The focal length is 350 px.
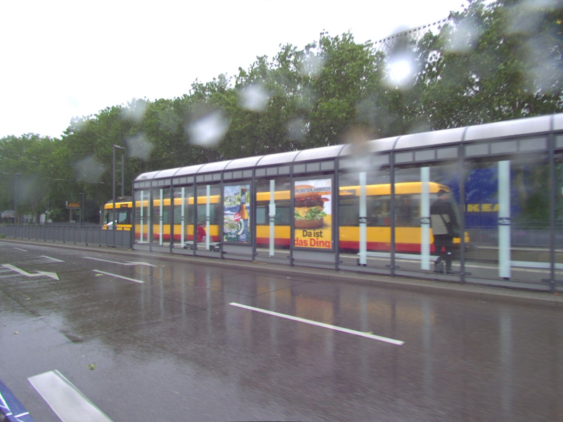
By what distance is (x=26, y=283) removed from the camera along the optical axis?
26.6 ft

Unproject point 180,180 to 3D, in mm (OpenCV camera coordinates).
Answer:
(-3621, -1077, 12484)

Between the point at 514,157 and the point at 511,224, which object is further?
the point at 514,157

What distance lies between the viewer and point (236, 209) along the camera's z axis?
10691 millimetres

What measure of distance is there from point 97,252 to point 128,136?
112ft

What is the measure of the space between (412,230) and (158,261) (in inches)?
381

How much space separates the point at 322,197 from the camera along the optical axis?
8817 mm

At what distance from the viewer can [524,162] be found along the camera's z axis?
635 cm

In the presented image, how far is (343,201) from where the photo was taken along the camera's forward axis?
8.55m

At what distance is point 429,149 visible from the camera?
7310 mm

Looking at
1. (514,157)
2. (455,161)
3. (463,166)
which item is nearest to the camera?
(463,166)

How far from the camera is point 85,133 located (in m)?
46.9

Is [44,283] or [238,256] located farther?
[238,256]

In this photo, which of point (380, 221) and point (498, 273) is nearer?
point (498, 273)

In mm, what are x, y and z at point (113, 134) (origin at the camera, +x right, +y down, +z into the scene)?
(-22247, -9806, 45832)

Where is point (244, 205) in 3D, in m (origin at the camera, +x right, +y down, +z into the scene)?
(-1.12, -0.15, 10.43)

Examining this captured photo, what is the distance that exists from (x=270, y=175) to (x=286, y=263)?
2.43 metres

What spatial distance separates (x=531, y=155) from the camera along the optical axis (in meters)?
7.75

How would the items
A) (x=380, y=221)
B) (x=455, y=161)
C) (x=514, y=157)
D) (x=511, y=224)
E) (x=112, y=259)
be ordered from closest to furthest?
(x=511, y=224)
(x=514, y=157)
(x=455, y=161)
(x=112, y=259)
(x=380, y=221)

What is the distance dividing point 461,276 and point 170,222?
9.45 meters

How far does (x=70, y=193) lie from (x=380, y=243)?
72.4 meters

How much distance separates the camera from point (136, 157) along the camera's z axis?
45580 millimetres

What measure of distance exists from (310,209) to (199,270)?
17.0ft
